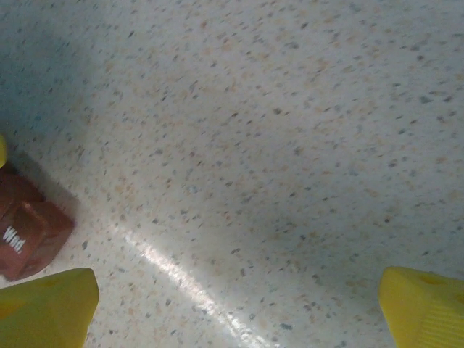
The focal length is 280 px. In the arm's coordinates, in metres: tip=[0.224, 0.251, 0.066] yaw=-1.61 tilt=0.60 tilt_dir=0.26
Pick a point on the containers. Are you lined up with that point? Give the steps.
Containers: pixel (25, 235)
Going straight down, the gripper lands at: (258, 255)
Error right in the picture: about -0.125 m
Error up in the picture: about 0.010 m
Picture right, in the arm's axes = (cos(yaw), sin(yaw)) = (cos(-1.61), sin(-1.61)) = (-0.039, -0.999)
Picture up, in the arm's axes = (-sin(yaw), cos(yaw)) = (0.999, -0.039)
Move = error right * picture right + error up * picture up = -0.125 * (-0.039, -0.999) + 0.010 * (0.999, -0.039) = (0.015, 0.124) m
Goal = tip + move = (0.224, 0.251) + (0.015, 0.124) = (0.239, 0.375) m
Distance to move = sqrt(0.015^2 + 0.124^2) = 0.125 m
Lined up (within 0.02 m)? 0.125 >= 0.02, so no
